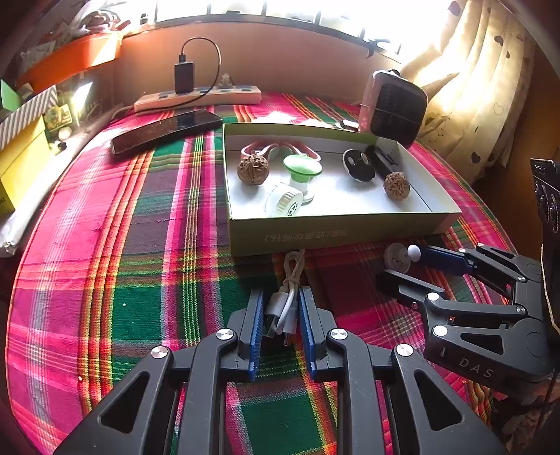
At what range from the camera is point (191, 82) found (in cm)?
31.0

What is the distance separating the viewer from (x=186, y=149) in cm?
22.2

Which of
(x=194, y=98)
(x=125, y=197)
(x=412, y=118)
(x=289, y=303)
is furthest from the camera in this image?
(x=194, y=98)

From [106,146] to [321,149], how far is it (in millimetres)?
306

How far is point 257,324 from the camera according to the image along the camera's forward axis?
86 mm

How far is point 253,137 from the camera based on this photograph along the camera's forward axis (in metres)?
0.22

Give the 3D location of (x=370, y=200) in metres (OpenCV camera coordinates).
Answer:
(0.093, -0.039, 0.207)

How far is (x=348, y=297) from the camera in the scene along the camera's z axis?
137 millimetres

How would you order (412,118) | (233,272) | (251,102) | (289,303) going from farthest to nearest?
(251,102) → (412,118) → (233,272) → (289,303)

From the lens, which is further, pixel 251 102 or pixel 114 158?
pixel 251 102

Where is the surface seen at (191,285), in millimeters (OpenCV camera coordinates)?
(-56, 30, 125)

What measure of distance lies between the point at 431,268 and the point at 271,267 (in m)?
0.15

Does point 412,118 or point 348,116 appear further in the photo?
point 348,116

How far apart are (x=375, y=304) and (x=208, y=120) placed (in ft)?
0.98

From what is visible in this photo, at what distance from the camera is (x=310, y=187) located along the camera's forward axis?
199mm

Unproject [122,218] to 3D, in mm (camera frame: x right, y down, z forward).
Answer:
(-135, -17, 148)

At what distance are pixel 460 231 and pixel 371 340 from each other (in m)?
0.22

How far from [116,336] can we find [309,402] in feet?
0.39

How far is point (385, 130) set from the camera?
11.78 inches

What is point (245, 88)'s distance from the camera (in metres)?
0.35

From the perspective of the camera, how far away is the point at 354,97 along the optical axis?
0.51 meters

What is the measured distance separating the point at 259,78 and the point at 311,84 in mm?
143
